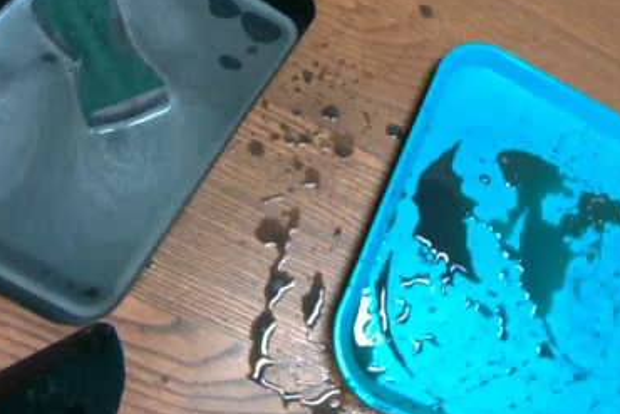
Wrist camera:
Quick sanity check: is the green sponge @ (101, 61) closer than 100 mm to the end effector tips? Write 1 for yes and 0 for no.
0
